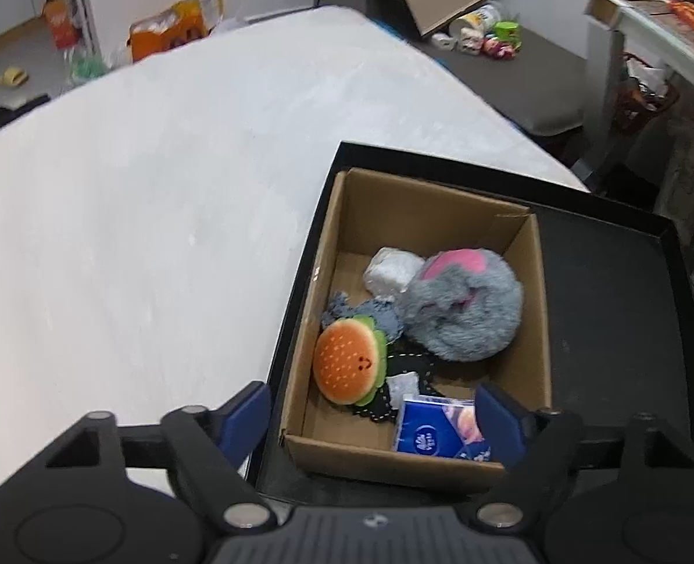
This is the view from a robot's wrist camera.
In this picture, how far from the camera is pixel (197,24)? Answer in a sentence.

Along the camera's viewing axis, pixel (197,24) is 121.0 centimeters out.

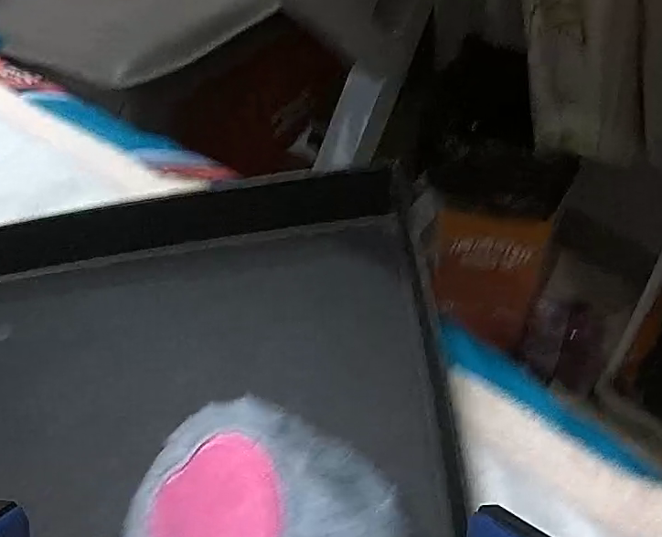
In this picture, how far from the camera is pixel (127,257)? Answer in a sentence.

Along the camera's viewing axis, pixel (127,257) is 30.6 centimeters out.

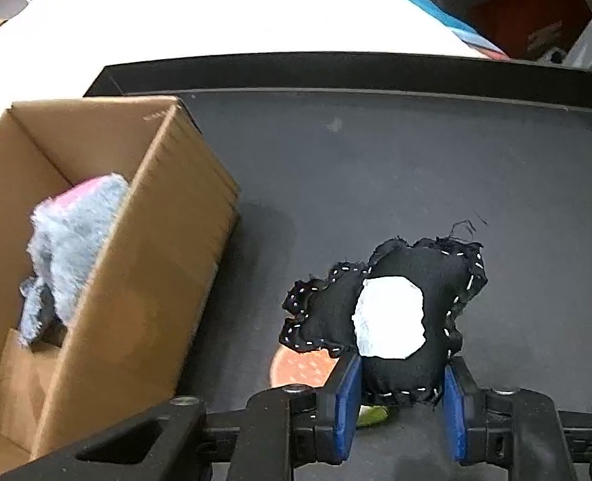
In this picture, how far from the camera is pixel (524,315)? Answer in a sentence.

Along the camera's viewing axis, pixel (524,315) is 23.3 centimeters out.

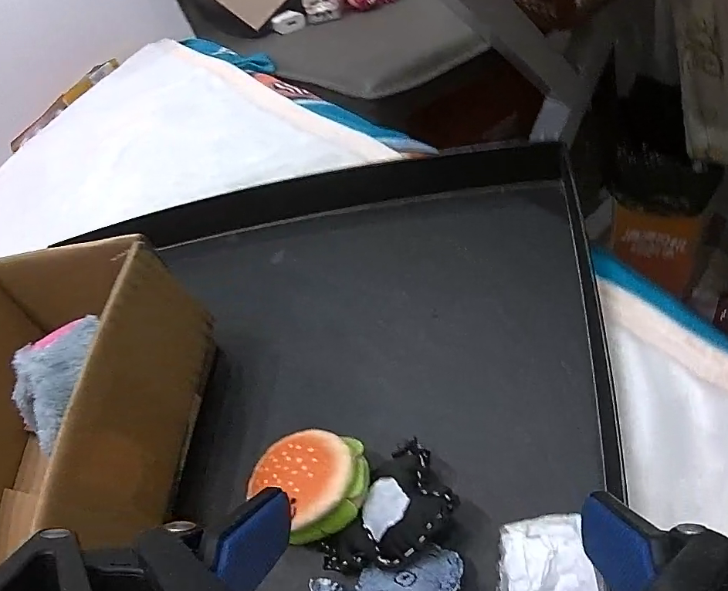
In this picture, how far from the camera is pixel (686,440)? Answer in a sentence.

Along the camera's viewing axis, pixel (686,440) is 21.8 centimeters out.

